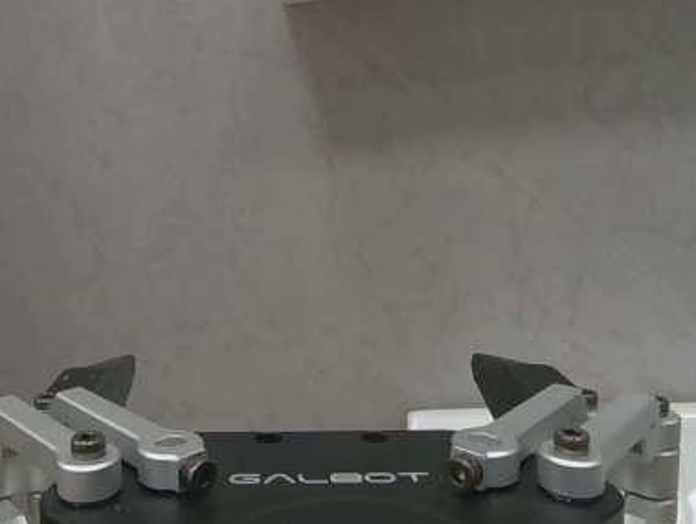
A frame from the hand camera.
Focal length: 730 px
Tell me the distance between the spot at column 649, row 307 and the spot at column 336, row 0. [centimetres] Digits only.
36.5
distance camera the spot at column 186, row 385
[centimetres] Digits only.
68.2
Estimate the camera's range to the spot at column 336, row 0. [centimetres] Digits only.
58.1
distance from the spot at column 235, row 346 to the spot at column 140, row 11 in centimetres? Digits only.
31.1
